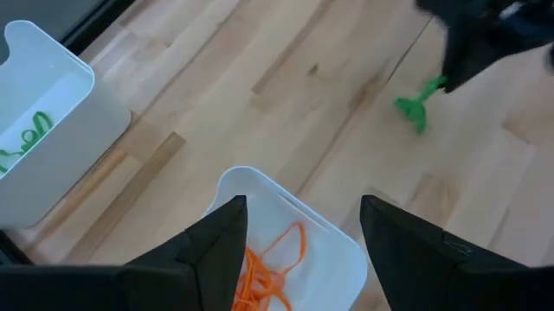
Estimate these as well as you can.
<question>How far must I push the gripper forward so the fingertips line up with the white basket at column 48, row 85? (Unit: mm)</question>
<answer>271 millimetres</answer>
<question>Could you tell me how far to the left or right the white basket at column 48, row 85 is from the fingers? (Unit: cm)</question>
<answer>left by 30.9 centimetres</answer>
